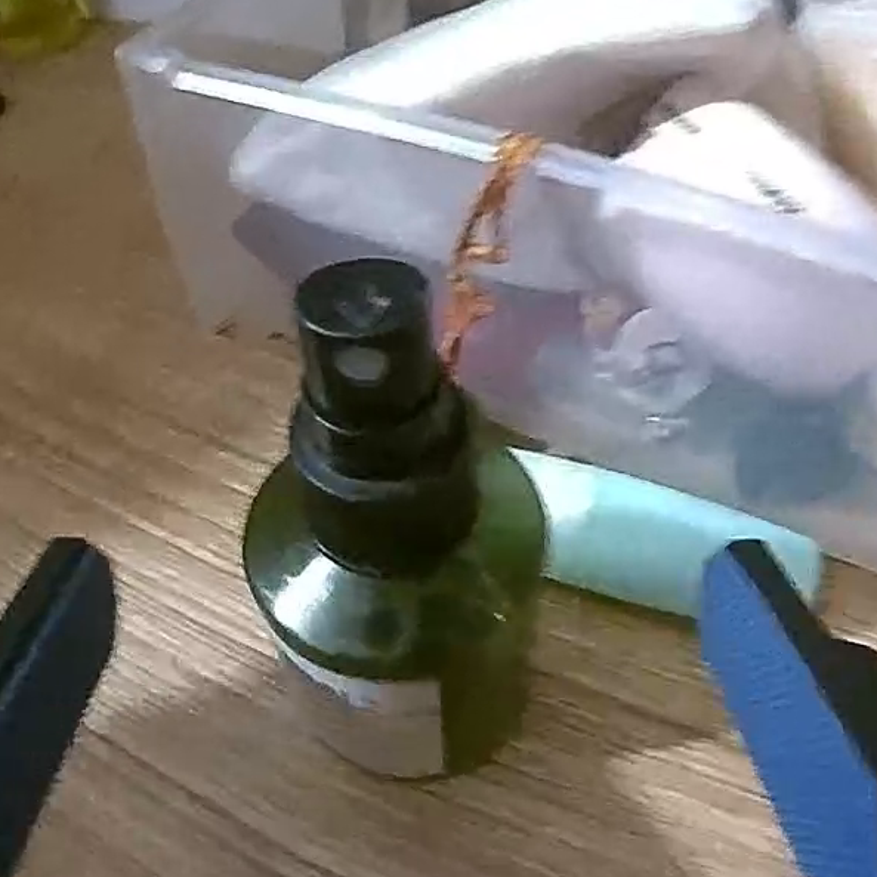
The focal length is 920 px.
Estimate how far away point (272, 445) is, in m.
0.196
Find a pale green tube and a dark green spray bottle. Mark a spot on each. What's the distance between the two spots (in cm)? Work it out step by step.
Pale green tube: pixel (655, 537), depth ≈ 15.6 cm
Dark green spray bottle: pixel (397, 596), depth ≈ 11.0 cm
Offset in the image plane ≈ 4.6 cm
Depth offset = 15.6 − 11.0 = 4.6 cm
Total distance = √(offset in the image plane² + depth offset²) = √(4.6² + 4.6²) = 6.5 cm
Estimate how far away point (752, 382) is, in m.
0.144
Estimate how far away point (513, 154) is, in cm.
13.7
